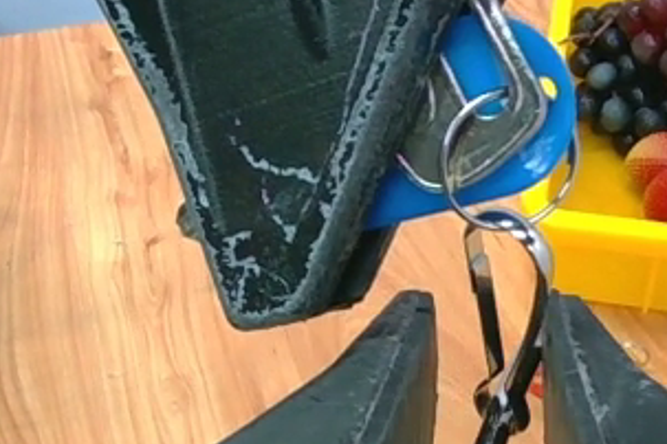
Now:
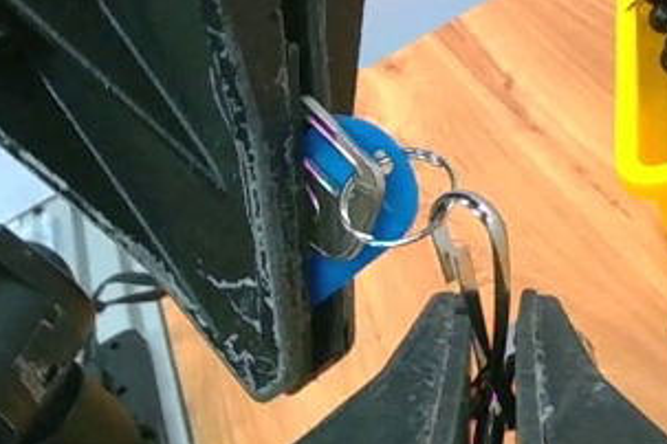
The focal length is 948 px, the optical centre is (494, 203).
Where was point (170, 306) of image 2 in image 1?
out of view
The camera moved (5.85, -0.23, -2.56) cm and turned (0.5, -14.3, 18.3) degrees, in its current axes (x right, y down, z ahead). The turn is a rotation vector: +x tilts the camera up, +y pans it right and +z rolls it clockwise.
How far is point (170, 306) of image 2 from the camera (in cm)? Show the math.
Same point in image 1: out of view, so can't triangulate
Depth ≈ 57.2 cm
